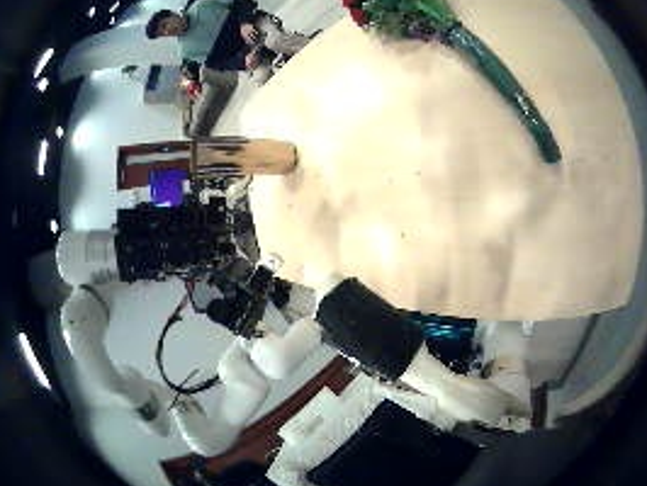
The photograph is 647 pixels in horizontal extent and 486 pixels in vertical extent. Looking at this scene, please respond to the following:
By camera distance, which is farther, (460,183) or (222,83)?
(222,83)

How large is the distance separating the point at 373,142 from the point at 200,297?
2.04 m

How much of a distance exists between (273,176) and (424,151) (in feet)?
1.63

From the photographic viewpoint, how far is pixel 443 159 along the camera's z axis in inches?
10.28

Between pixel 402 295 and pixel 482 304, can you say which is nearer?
pixel 482 304

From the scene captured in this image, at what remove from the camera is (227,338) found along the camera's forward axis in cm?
178.8

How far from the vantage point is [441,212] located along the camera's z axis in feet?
0.97

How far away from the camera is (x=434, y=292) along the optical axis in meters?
0.35

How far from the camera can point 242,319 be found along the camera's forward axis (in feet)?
0.70

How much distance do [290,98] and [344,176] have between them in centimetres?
32.4

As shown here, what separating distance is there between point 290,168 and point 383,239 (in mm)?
328

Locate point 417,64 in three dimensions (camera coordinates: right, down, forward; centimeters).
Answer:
(17.4, -33.4, 21.9)

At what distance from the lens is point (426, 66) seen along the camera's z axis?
210 millimetres

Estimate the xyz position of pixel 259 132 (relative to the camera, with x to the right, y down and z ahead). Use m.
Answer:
(-0.256, -0.417, 0.613)

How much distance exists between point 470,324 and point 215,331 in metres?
2.24

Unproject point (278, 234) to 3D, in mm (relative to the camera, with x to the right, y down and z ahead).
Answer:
(-169, -30, 683)

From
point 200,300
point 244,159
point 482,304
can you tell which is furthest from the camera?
point 200,300

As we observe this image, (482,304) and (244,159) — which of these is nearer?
(482,304)

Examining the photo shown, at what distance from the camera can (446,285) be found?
0.32 metres

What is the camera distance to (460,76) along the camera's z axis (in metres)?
0.18

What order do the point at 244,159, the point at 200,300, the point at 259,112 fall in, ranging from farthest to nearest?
the point at 200,300
the point at 259,112
the point at 244,159

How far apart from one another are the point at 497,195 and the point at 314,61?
0.55 m

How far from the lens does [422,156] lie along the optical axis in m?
0.29
